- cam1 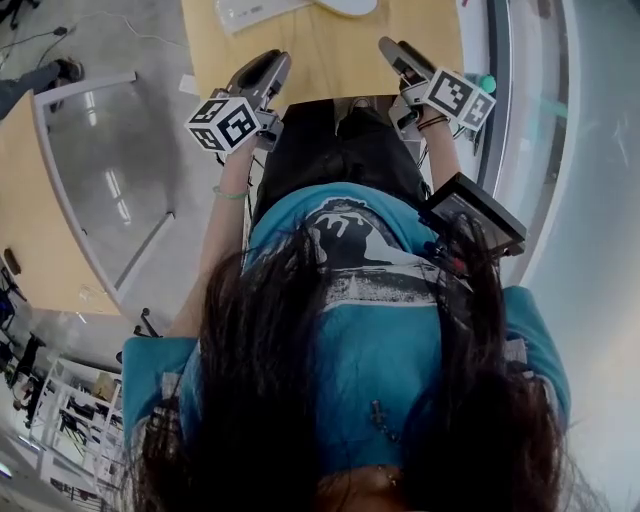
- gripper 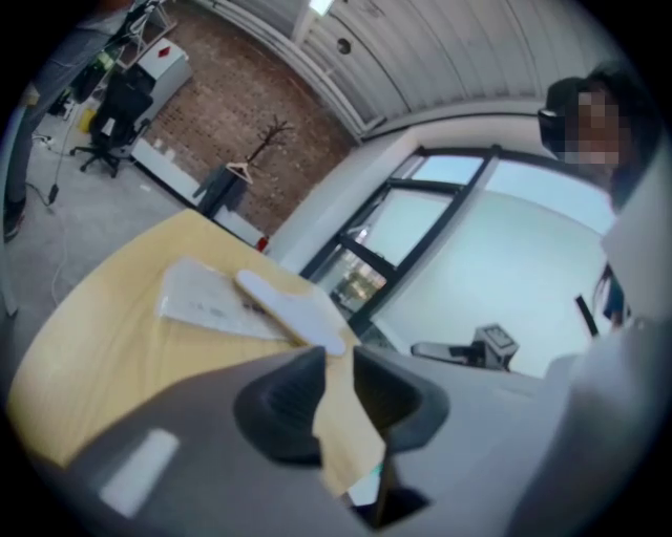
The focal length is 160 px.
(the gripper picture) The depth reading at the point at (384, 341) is 0.94 metres.
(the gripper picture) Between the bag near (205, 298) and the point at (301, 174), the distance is 2.58 metres.
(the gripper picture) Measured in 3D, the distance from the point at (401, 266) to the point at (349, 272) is 0.72 metres.
